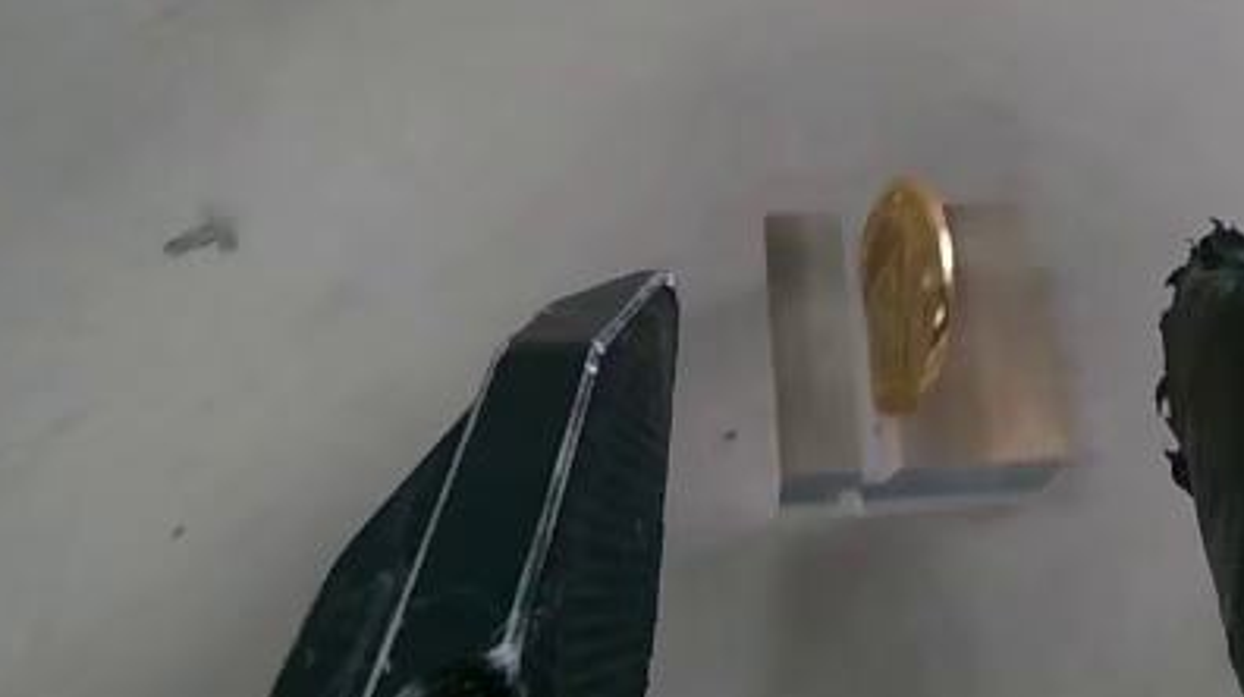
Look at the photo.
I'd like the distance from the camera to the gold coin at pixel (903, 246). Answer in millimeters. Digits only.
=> 120
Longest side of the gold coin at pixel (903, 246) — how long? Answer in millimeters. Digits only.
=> 23
